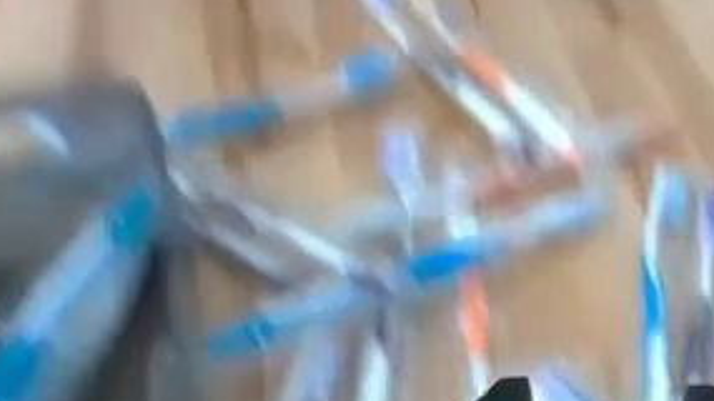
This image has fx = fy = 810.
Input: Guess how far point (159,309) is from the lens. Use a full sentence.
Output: The picture puts point (159,309) at a depth of 35.2 cm.
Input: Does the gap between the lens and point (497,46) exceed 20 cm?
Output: Yes
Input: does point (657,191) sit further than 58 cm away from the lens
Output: No
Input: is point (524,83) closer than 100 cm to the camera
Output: Yes
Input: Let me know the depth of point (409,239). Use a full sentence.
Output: Point (409,239) lies at roughly 36.1 cm from the camera.
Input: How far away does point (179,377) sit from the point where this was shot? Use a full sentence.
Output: Point (179,377) appears at a camera distance of 33.4 cm.
